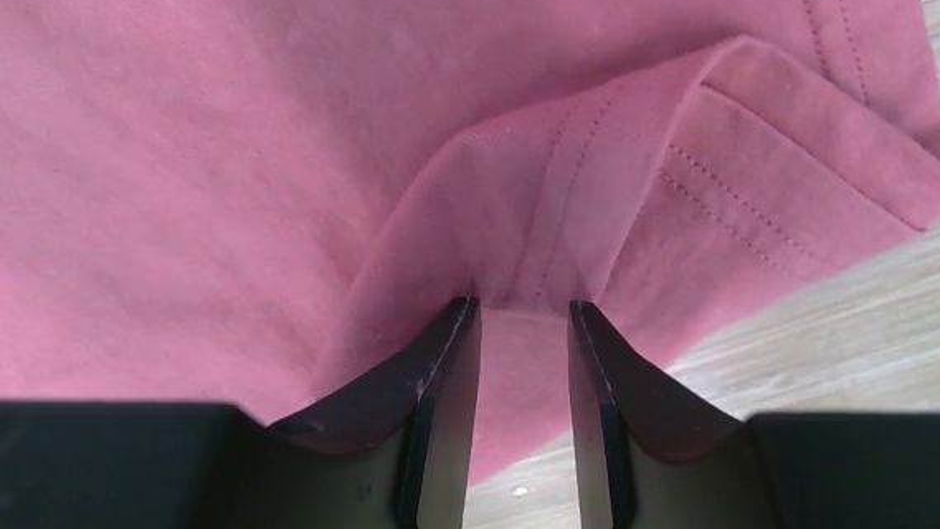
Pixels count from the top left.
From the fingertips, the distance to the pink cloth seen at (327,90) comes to 2.6 inches.
